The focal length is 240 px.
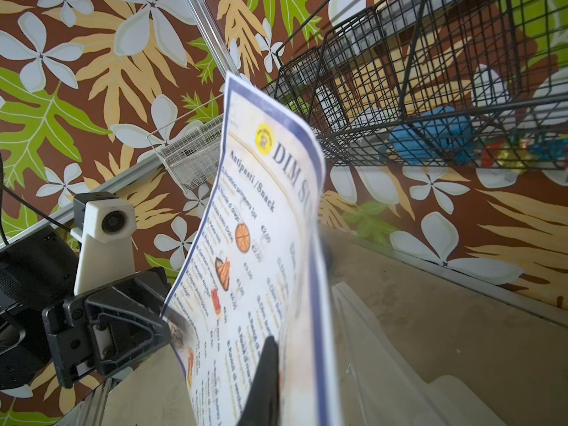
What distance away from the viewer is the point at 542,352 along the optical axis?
296 millimetres

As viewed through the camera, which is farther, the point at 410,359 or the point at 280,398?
the point at 410,359

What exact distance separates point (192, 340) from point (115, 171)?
23.08 inches

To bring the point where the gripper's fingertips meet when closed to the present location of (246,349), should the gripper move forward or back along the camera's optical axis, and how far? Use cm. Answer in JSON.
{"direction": "forward", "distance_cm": 2.8}

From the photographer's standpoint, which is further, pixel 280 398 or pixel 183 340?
pixel 183 340

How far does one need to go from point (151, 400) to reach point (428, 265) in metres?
0.650

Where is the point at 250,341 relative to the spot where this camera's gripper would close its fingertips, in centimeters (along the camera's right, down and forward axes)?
(-1.5, 1.0, 2.6)

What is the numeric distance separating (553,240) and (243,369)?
0.395m

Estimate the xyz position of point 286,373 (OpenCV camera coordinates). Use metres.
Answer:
(0.001, 0.045, 0.072)

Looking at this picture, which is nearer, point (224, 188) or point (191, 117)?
point (224, 188)

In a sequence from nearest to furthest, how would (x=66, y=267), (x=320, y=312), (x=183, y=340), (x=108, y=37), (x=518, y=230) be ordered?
(x=320, y=312)
(x=183, y=340)
(x=66, y=267)
(x=518, y=230)
(x=108, y=37)

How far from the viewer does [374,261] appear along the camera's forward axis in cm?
53.9

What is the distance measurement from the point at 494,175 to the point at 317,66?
0.287 meters

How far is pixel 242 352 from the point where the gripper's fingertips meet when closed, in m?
0.041

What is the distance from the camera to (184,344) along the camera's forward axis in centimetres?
17.9

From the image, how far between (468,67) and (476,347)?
1.070ft

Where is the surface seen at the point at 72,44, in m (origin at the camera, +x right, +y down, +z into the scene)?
(-0.476, -0.352, 0.520)

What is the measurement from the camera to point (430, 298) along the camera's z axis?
1.353 feet

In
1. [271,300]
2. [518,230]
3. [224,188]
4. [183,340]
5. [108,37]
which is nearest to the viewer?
[271,300]

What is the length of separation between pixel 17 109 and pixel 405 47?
2.449 ft

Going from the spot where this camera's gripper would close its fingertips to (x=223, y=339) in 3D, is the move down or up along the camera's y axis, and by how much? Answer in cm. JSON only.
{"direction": "down", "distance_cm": 2.0}

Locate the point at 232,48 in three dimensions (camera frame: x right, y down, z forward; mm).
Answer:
(-138, -406, 627)

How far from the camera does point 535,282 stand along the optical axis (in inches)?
13.72

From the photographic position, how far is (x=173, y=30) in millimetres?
610

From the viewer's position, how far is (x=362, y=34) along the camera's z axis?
0.984 ft

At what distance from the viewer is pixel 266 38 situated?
0.495 metres

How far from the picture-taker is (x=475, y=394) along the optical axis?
29.2 cm
